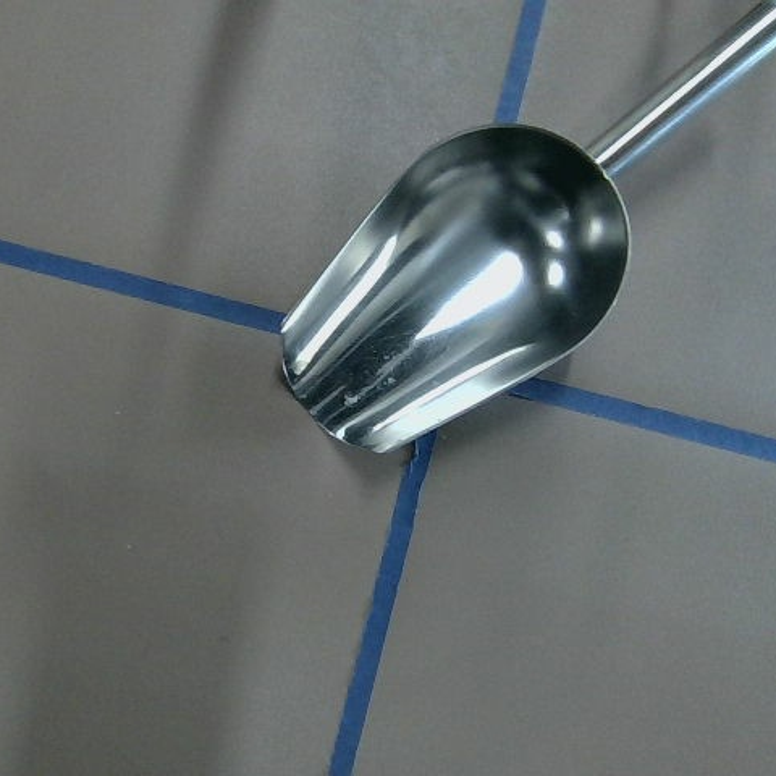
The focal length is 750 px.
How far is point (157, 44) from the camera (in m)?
0.342
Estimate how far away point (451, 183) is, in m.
0.306
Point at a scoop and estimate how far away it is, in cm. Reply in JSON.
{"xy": [484, 267], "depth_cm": 31.0}
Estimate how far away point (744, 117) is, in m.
0.336
